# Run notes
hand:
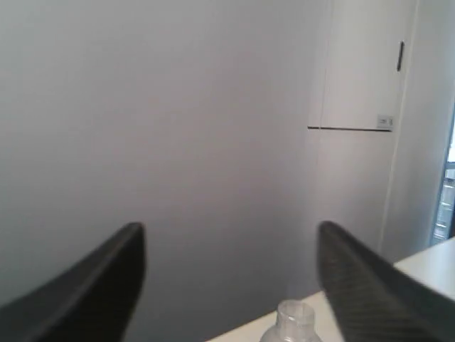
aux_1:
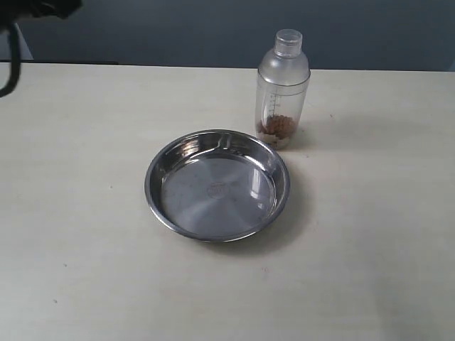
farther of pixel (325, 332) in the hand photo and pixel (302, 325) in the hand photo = Pixel (325, 332) in the hand photo.
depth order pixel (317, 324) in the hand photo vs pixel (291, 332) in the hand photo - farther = Pixel (317, 324) in the hand photo.
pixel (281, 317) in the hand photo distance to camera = 38.2cm.
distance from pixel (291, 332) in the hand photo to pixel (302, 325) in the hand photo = 1.3cm.
